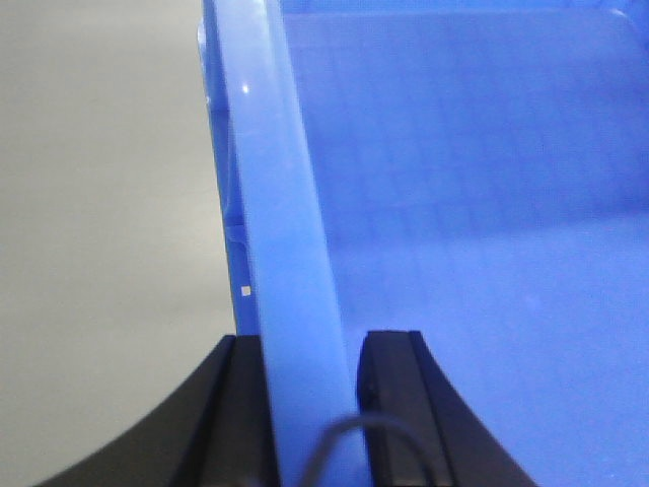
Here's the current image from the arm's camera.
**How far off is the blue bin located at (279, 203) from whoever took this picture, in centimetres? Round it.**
11 cm.

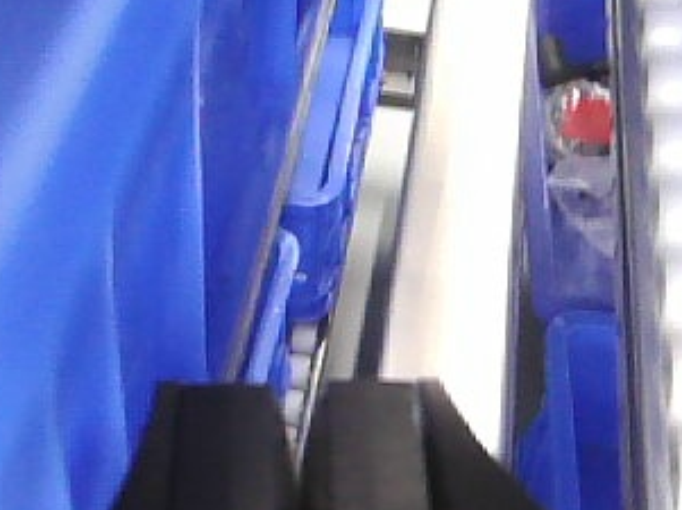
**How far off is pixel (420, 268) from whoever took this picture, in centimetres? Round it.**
37 cm.

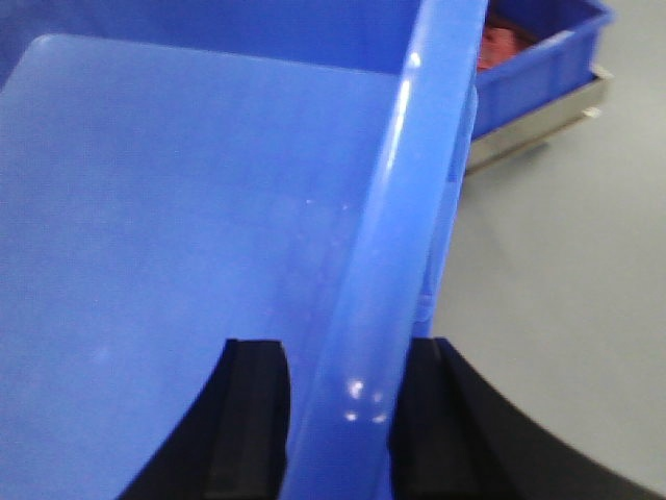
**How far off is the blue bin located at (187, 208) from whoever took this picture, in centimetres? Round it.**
29 cm.

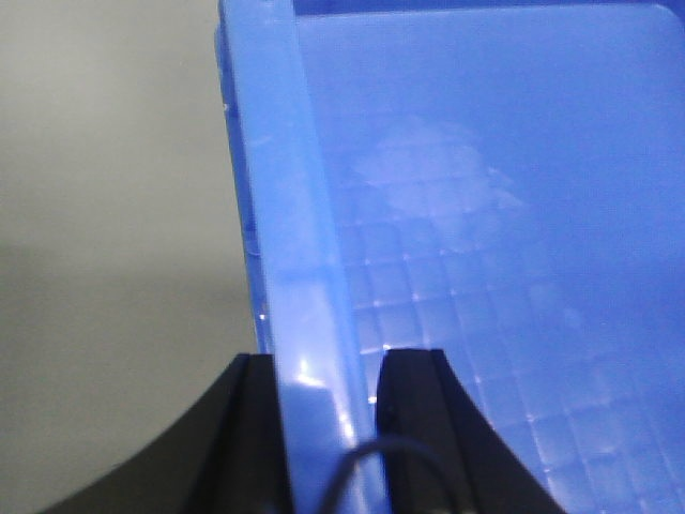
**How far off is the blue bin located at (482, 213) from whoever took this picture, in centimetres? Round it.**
28 cm.

